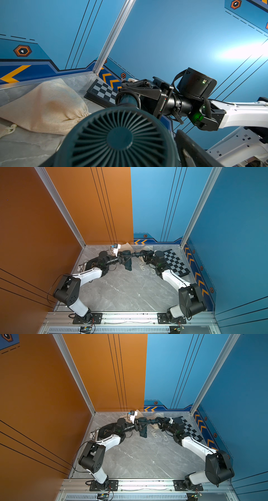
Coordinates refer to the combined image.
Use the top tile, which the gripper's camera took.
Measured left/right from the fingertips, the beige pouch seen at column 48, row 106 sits 24.2 cm left.
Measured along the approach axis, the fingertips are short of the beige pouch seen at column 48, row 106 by 15.1 cm.
